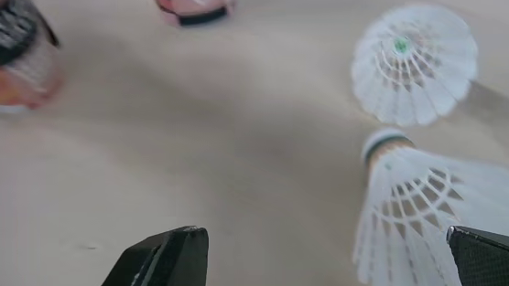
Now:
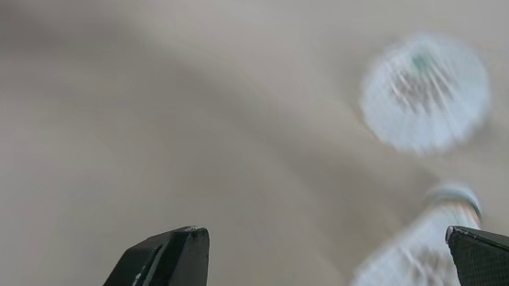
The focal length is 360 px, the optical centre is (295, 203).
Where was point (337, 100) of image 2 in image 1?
[486, 138]
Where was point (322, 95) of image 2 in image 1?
[468, 133]
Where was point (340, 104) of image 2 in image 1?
[490, 142]
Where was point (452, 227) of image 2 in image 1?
on the gripper
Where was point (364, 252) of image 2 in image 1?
out of view
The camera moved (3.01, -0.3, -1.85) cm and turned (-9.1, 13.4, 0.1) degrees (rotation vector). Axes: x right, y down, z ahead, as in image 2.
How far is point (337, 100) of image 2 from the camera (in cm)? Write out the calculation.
Same point in image 1: (486, 138)
Lens distortion: small
With the camera's turn undone = (486, 138) rotated by (9.1, -13.4, -0.1) degrees = (393, 85)
Parallax in x = 393 - 337 = 56 px
Pixels from centre = 393 - 295 = 98 px
Depth = (focal length · move right - pixels from centre · move ahead) / parallax = (360 · 3.01 - 98 · (-1.85)) / 56 = (1083.6 - (-181.3)) / 56 = 1264.9 / 56 = 22.6 cm
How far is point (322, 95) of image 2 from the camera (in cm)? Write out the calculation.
Same point in image 1: (468, 133)
Lens distortion: small
With the camera's turn undone = (468, 133) rotated by (9.1, -13.4, -0.1) degrees = (378, 79)
Parallax in x = 378 - 322 = 56 px
Pixels from centre = 378 - 295 = 83 px
Depth = (focal length · move right - pixels from centre · move ahead) / parallax = (360 · 3.01 - 83 · (-1.85)) / 56 = (1083.6 - (-153.55)) / 56 = 1237.15 / 56 = 22.1 cm
